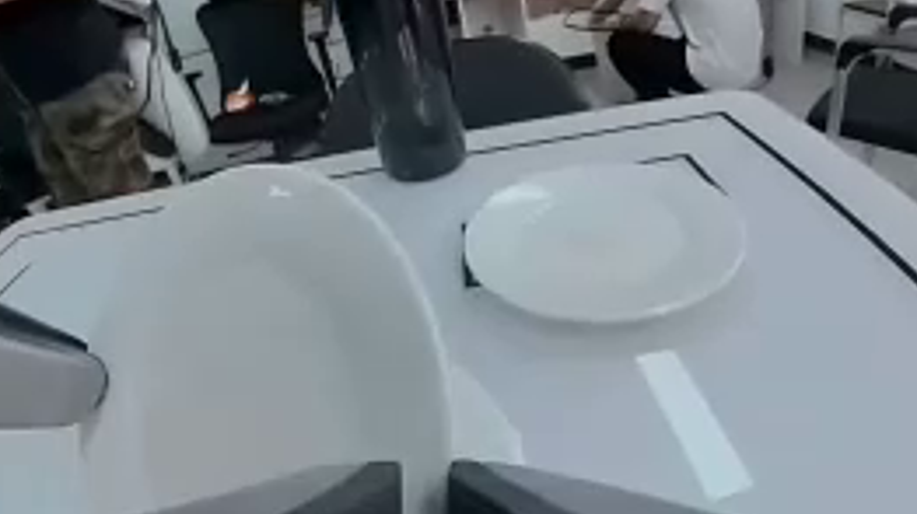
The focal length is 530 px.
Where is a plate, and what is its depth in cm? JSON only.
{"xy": [582, 243], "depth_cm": 29.3}
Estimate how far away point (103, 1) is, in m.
1.008
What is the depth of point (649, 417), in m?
0.188
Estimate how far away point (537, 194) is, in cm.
33.9
